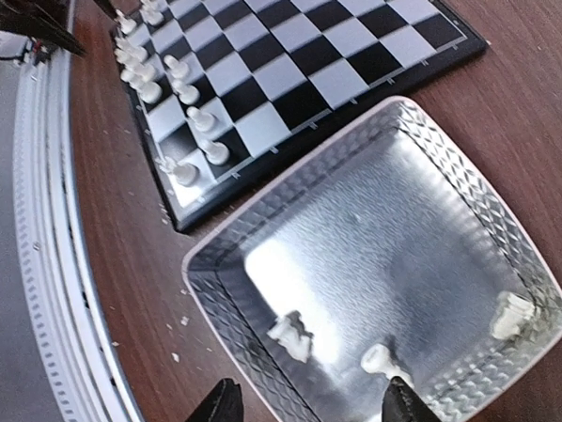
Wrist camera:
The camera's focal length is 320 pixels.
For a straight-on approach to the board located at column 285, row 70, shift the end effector 2 cm left and 10 cm up.
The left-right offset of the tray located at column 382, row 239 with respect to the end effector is 5 cm right.
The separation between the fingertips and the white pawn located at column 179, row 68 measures 25 cm.
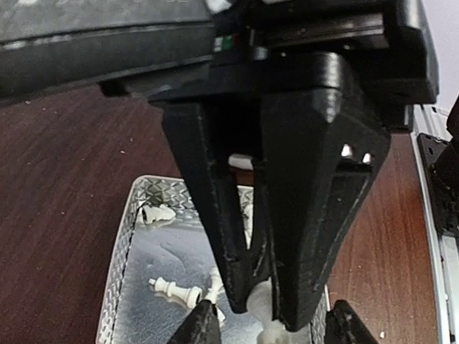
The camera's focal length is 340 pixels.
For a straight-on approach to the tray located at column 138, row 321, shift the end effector 11 cm left and 15 cm down.
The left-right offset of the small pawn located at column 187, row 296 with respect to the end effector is 7 cm left.
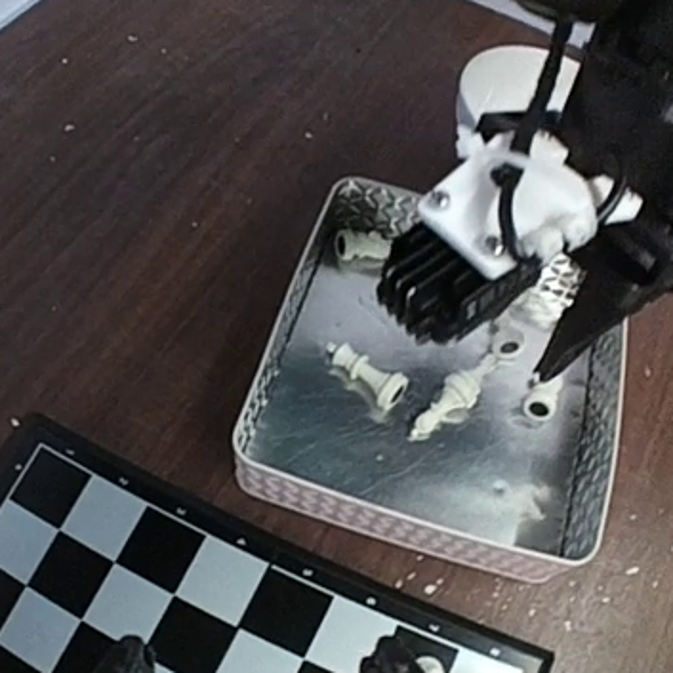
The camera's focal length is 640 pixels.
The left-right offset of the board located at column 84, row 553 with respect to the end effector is 8 cm left.
